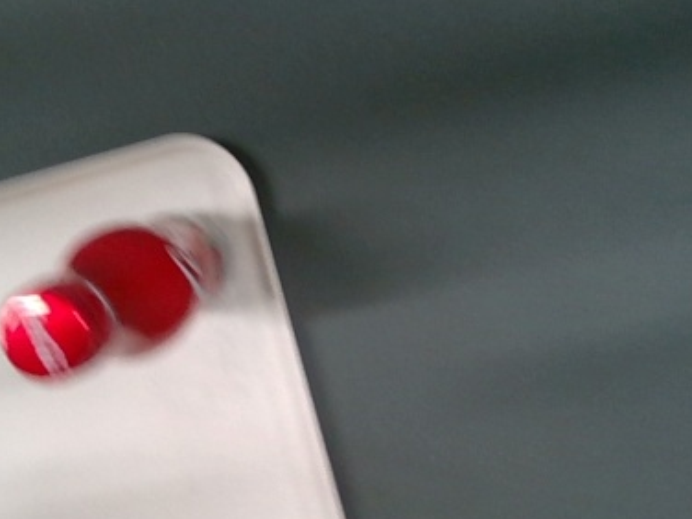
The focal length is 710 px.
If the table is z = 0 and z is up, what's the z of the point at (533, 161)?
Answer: Its height is 0 mm.
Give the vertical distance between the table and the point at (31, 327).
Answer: It's 171 mm up.
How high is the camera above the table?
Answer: The camera is at 365 mm.
